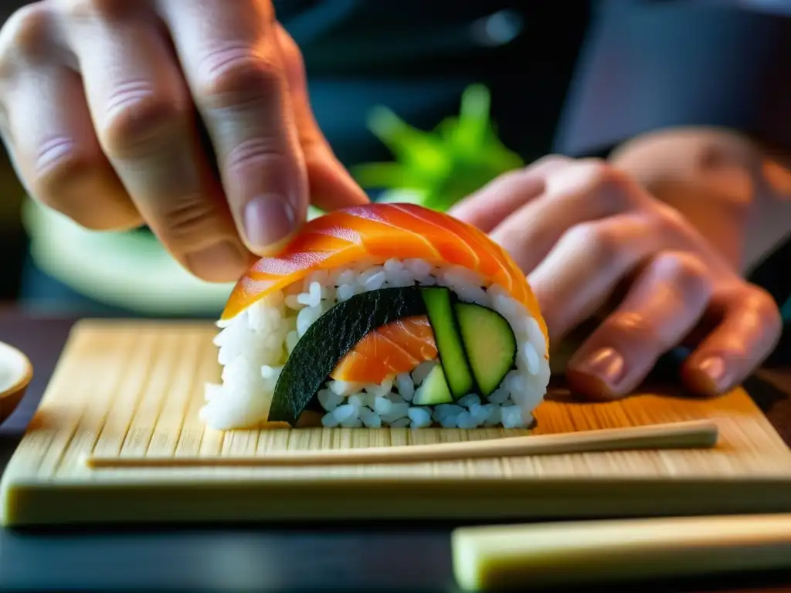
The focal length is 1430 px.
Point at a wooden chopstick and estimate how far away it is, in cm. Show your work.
Position in the image: (460, 449)
Edge pixels: (90, 463), (717, 435)
Size in pixels = √((717 − 90)² + (463 − 435)²) = 628 px
True size ≈ 13.6 cm
Distance = focal length × true size ÷ size in pixels = 1430 × 13.6 ÷ 628 = 31.0 cm
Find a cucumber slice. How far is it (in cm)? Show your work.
Position in the image: (449, 340)
Edge pixels: (432, 287), (463, 396)
Size in pixels = √((463 − 432)² + (396 − 287)²) = 113 px
True size ≈ 2.6 cm
Distance = focal length × true size ÷ size in pixels = 1430 × 2.6 ÷ 113 = 32.9 cm
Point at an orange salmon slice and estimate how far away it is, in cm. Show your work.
Position in the image: (388, 352)
Edge pixels: (332, 377), (432, 330)
Size in pixels = √((432 − 332)² + (377 − 330)²) = 110 px
True size ≈ 2.5 cm
Distance = focal length × true size ÷ size in pixels = 1430 × 2.5 ÷ 110 = 32.5 cm
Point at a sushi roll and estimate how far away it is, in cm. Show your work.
Position in the image: (381, 329)
Edge pixels: (215, 340), (541, 320)
Size in pixels = √((541 − 215)² + (340 − 320)²) = 327 px
True size ≈ 7.5 cm
Distance = focal length × true size ÷ size in pixels = 1430 × 7.5 ÷ 327 = 32.8 cm
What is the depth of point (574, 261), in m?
0.356
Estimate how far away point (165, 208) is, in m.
0.318
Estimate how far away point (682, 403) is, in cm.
34.5
